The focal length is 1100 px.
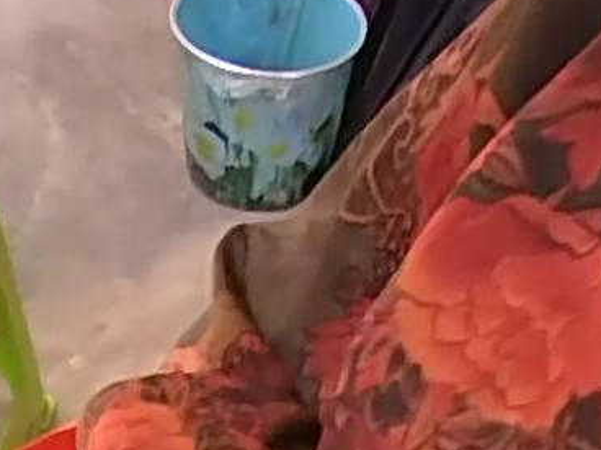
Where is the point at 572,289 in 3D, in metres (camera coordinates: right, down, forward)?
(0.055, 0.013, 0.227)

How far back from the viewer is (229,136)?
1.172m

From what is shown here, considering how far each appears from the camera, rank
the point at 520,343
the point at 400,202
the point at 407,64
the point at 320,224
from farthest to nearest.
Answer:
the point at 407,64 → the point at 320,224 → the point at 400,202 → the point at 520,343

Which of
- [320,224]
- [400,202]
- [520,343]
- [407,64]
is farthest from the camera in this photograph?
[407,64]

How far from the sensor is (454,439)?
9.12 inches

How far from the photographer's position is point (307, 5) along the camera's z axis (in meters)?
1.213

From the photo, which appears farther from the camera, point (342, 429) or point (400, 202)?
point (400, 202)

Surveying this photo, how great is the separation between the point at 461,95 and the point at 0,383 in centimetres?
86.6

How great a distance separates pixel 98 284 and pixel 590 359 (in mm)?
985

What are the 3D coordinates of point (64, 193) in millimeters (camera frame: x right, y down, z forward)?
(-268, -36, 1229)

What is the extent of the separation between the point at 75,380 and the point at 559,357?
960mm

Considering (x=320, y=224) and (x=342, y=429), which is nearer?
(x=342, y=429)

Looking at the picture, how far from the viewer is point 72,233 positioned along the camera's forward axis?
1210 mm

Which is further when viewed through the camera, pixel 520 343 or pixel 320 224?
pixel 320 224

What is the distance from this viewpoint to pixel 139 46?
133.4 cm

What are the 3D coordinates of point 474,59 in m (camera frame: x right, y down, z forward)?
(0.048, -0.046, 0.309)

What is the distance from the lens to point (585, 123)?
0.234 metres

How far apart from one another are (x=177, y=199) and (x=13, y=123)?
0.241 m

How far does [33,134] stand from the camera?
1313 millimetres

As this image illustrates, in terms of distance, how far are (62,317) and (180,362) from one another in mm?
761

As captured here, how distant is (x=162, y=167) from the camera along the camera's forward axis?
1.281 m

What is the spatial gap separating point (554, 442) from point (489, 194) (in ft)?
0.191

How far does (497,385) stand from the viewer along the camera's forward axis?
231mm
